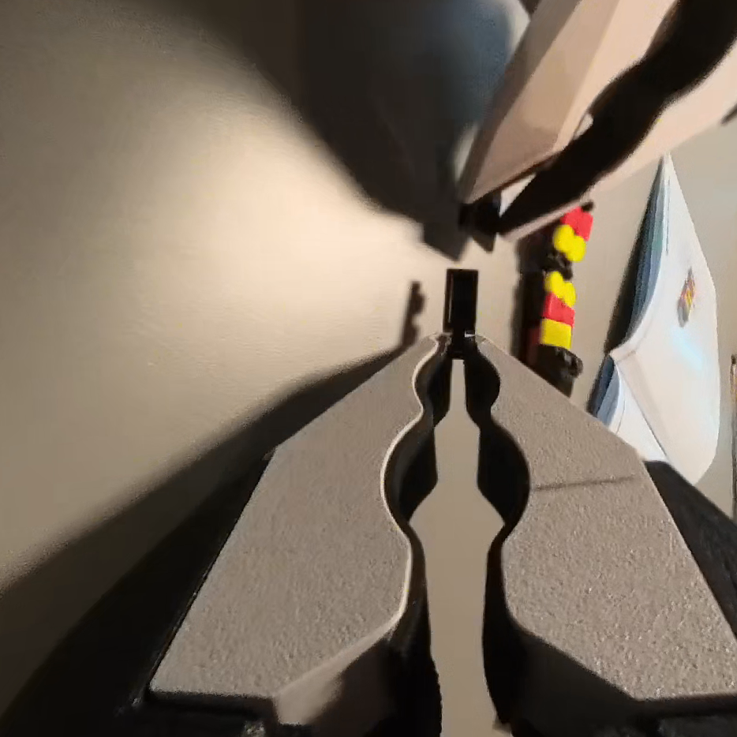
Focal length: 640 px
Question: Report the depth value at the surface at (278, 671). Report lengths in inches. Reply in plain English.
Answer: The camera sees the surface at (278, 671) at a depth of 2.7in.

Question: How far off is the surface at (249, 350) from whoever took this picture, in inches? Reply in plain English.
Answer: Along the camera's viewing axis, the surface at (249, 350) is 4.9in out.

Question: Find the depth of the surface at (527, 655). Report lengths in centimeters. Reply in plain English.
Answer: The camera is separated from the surface at (527, 655) by 6.6cm.

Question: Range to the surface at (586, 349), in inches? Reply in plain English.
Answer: The camera is separated from the surface at (586, 349) by 8.9in.

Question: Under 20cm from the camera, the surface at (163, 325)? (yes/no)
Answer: Yes

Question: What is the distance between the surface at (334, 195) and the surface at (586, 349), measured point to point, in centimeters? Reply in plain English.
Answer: The surface at (586, 349) lies at a distance from the surface at (334, 195) of about 12.5cm.

